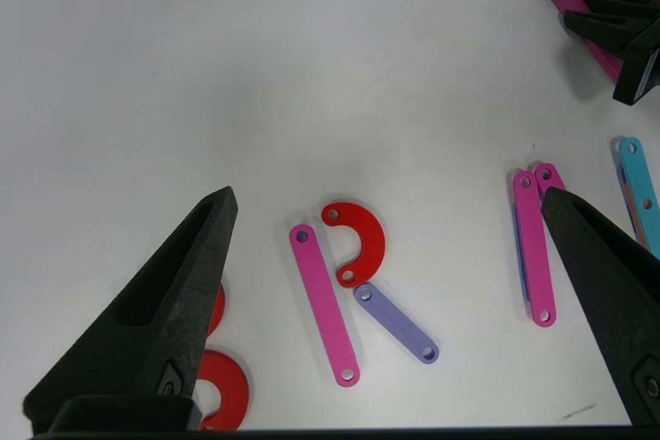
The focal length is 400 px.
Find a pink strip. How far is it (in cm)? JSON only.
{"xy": [304, 243], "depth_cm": 30.5}
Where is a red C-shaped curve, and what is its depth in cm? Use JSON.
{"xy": [342, 214], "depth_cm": 31.7}
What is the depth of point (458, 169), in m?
0.331
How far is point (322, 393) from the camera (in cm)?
31.5
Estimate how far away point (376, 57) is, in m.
0.327
